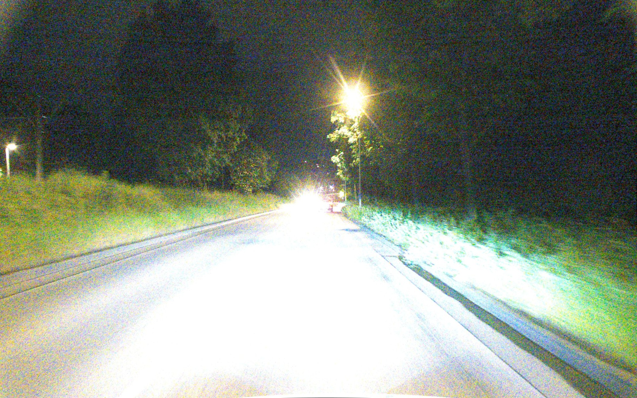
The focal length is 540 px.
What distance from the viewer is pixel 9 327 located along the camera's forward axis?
6.23m

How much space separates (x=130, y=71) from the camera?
3387cm

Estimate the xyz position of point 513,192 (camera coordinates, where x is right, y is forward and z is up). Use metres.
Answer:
(10.33, 29.18, 0.16)

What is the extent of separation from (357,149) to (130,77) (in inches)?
739

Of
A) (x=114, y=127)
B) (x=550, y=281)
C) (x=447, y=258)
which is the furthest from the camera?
(x=114, y=127)

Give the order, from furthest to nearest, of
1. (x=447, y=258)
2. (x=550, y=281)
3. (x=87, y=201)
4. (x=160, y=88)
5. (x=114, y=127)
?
(x=114, y=127) > (x=160, y=88) > (x=87, y=201) > (x=447, y=258) > (x=550, y=281)

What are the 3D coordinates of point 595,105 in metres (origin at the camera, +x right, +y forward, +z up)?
(8.44, 16.66, 2.67)

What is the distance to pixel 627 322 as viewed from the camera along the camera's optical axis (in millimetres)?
4793

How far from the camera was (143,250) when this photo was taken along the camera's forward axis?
15516 mm

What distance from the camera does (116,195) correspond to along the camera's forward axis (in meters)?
19.1

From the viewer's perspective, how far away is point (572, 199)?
21.6 metres

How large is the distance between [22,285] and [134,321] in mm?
3936

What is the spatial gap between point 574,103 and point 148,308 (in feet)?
52.5

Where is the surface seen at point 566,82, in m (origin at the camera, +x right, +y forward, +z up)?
(8.17, 18.01, 3.64)

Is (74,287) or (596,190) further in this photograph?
(596,190)

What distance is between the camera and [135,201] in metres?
23.1

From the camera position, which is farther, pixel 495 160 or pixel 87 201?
pixel 495 160

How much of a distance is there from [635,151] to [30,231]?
643 inches

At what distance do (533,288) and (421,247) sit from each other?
4.80 metres

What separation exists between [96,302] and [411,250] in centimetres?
667

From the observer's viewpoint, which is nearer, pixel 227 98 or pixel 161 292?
pixel 161 292

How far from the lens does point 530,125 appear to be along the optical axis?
23140mm

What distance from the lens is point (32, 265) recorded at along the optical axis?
33.2 feet
